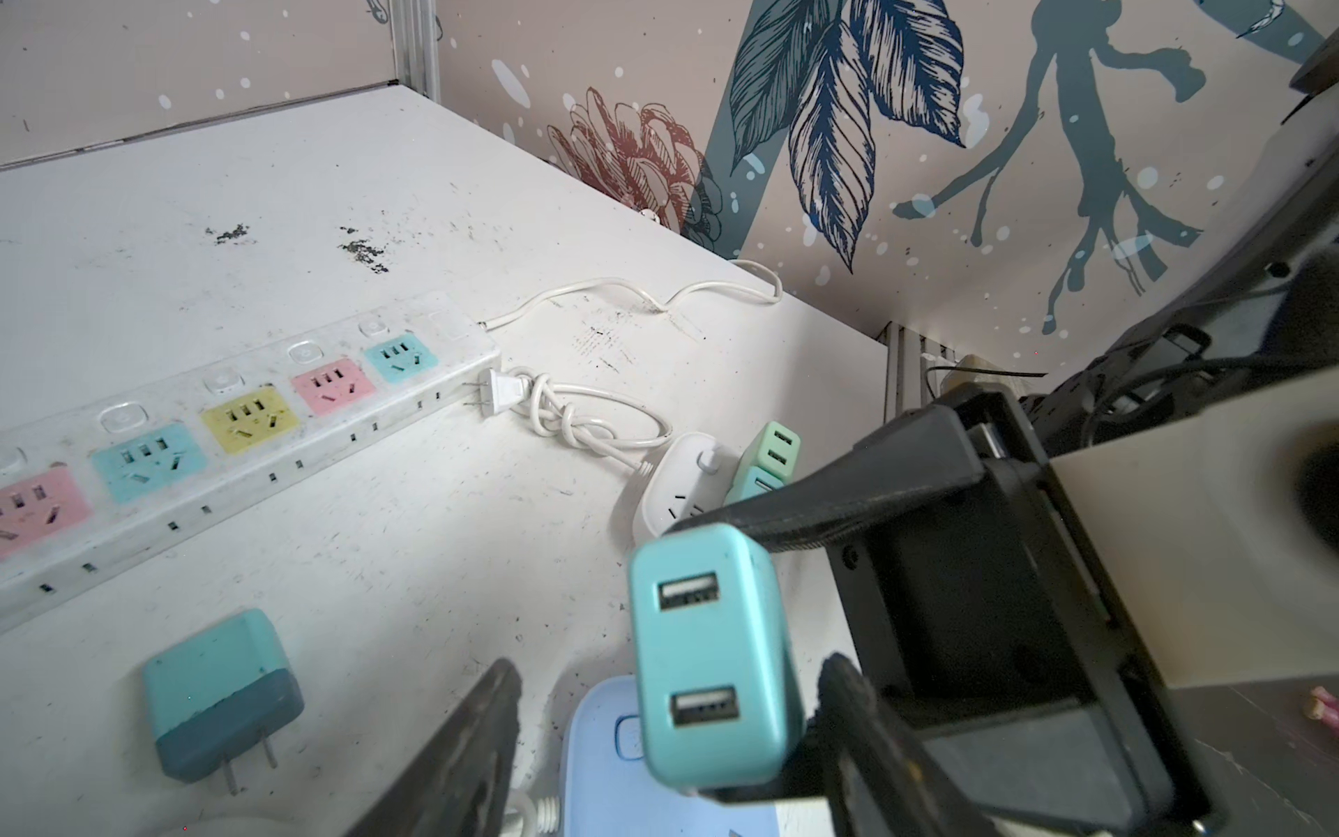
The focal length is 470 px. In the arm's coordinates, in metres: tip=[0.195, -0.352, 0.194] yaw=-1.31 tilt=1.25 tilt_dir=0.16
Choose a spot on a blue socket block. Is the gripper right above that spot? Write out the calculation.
Blue socket block: pixel (718, 690)
Going straight down, the gripper lands at: (662, 680)
Error right in the image ≈ 0.006 m
Error up in the image ≈ -0.004 m
Image right, in the arm's axes = (cos(yaw), sin(yaw)) = (cos(-1.31), sin(-1.31)) = (0.258, -0.966)
Image up, in the arm's axes = (-sin(yaw), cos(yaw)) = (0.966, 0.258)
Move = error right × image right + error up × image up = 0.006 × (0.258, -0.966) + (-0.004) × (0.966, 0.258) = (-0.002, -0.007) m
Goal = tip + move = (0.195, -0.352) + (-0.002, -0.007) = (0.193, -0.359) m
Length of the move = √((-0.002)² + (-0.007)²) = 0.007 m
Lined up (within 0.02 m)? 0.007 < 0.02, so yes
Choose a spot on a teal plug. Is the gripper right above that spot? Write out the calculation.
Teal plug: pixel (220, 684)
Going straight down, the gripper lands at: (662, 680)
Error right in the image ≈ -0.143 m
Error up in the image ≈ 0.032 m
Image right, in the arm's axes = (cos(yaw), sin(yaw)) = (cos(-1.31), sin(-1.31)) = (0.258, -0.966)
Image up, in the arm's axes = (-sin(yaw), cos(yaw)) = (0.966, 0.258)
Move = error right × image right + error up × image up = -0.143 × (0.258, -0.966) + 0.032 × (0.966, 0.258) = (-0.006, 0.146) m
Goal = tip + move = (0.195, -0.352) + (-0.006, 0.146) = (0.189, -0.206) m
Length of the move = √((-0.006)² + 0.146²) = 0.146 m
Lined up (within 0.02 m)? 0.146 ≥ 0.02, so no
